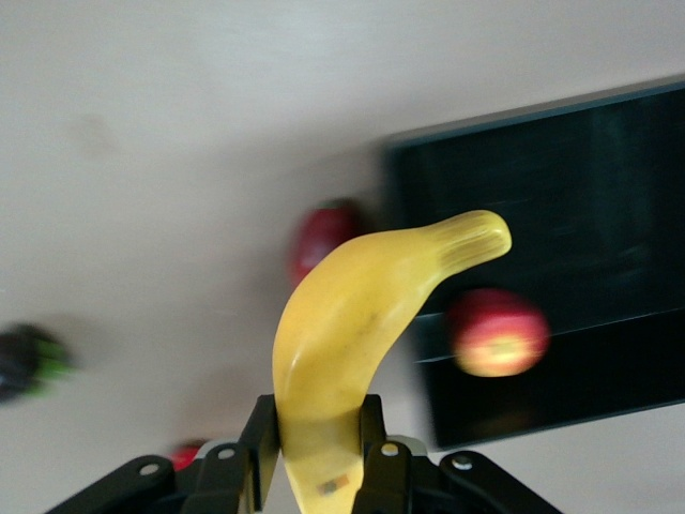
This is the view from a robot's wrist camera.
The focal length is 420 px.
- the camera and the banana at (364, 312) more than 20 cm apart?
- nope
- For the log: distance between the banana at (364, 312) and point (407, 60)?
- 23.8 cm
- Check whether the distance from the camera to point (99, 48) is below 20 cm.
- nope
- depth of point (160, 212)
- 33.4 cm
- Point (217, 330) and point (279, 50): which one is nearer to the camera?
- point (279, 50)
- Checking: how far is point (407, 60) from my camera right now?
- 30.2 cm
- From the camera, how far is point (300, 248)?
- 31.4 cm
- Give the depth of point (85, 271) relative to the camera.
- 35.0 cm
